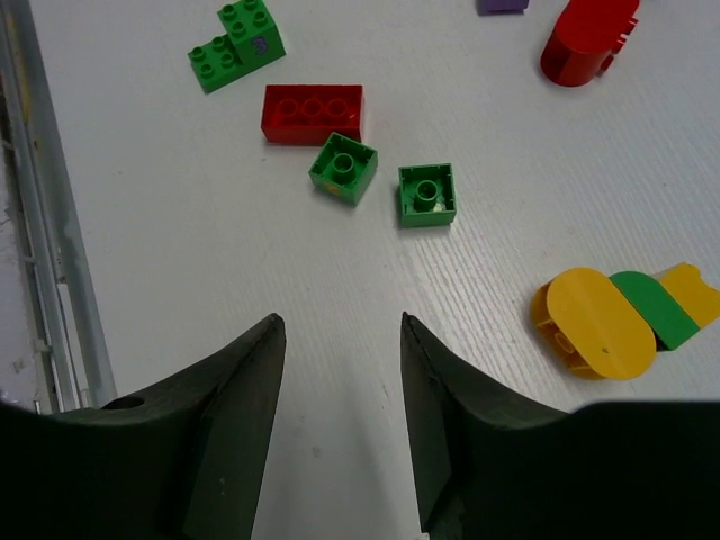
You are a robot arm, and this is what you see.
### If the gripper heads right from where it is now, is it moving away from the yellow oval lego at (599, 325)?
no

### Which direction on screen, down or up, brings the green lego at (343, 169) to the yellow studded lego at (699, 298)?
down

### Getting the green lego at (343, 169) to the yellow oval lego at (599, 325) means moving it which way on screen, right or left?
right

### is the robot hand on the right or left of the red lego at (300, 113) in this shot?
right

### To head to the red lego at (300, 113), should the yellow studded lego at (699, 298) move down or up in the image?
up

